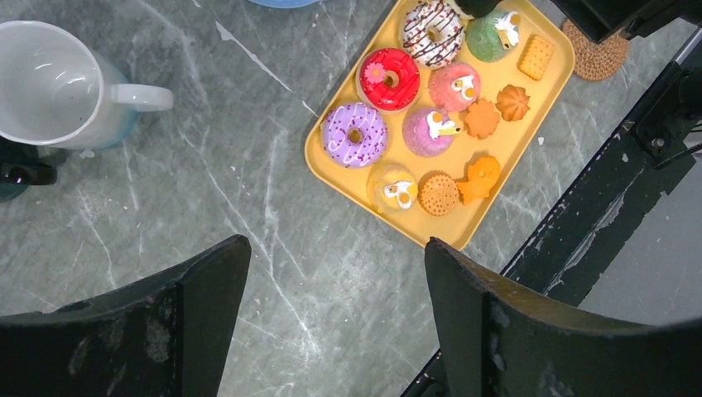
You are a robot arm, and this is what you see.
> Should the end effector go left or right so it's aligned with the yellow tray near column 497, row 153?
Right.
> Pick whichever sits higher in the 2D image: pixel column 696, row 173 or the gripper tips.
Pixel column 696, row 173.
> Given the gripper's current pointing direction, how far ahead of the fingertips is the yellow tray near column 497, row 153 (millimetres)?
Roughly 237 millimetres.
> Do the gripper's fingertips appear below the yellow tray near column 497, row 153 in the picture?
Yes.
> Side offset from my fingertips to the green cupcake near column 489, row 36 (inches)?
Right 6.1 inches.
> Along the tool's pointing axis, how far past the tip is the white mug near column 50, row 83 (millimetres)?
Roughly 189 millimetres.
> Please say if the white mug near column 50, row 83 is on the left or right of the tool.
Left.
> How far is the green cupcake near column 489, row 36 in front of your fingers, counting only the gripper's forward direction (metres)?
Roughly 0.303 metres.
